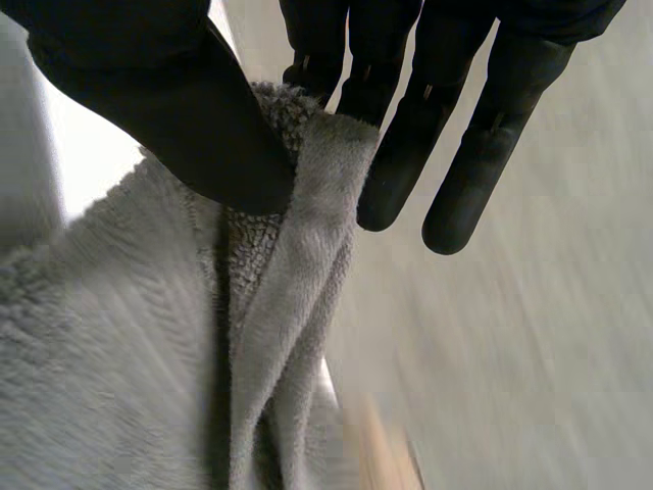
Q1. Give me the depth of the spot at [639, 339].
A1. 51.3cm or so.

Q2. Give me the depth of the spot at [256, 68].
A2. 70.8cm or so.

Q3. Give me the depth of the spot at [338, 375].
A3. 62.8cm or so.

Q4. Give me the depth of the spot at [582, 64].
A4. 55.4cm or so.

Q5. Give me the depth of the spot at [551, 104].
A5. 56.3cm or so.

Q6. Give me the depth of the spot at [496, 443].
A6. 55.4cm or so.

